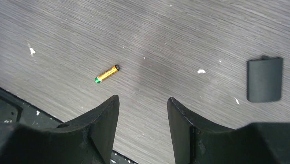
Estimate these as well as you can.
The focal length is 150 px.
Prompt: The gripper needs to line up with the black back cover at (265, 79); what side-to-side move does that take (centimetres)?
Response: About 15.6 centimeters right, I think.

Prompt: What forward advance puts the fingertips level with the black back cover at (265, 79) (centimetres)?
Response: I'd say 4.0 centimeters.

